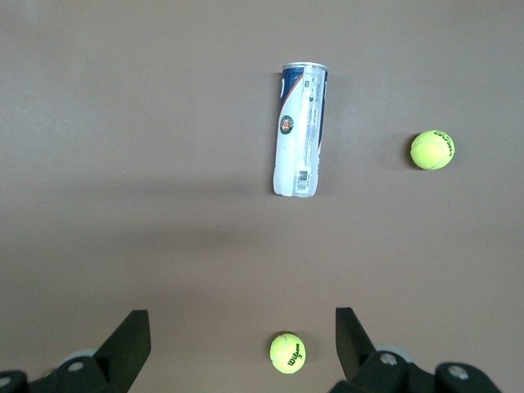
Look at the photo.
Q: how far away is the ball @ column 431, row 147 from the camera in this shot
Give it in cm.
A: It's 51 cm away.
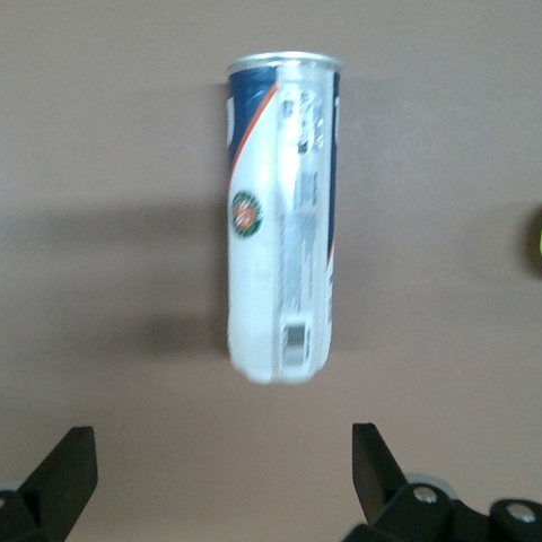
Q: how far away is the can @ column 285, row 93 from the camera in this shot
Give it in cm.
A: It's 26 cm away.
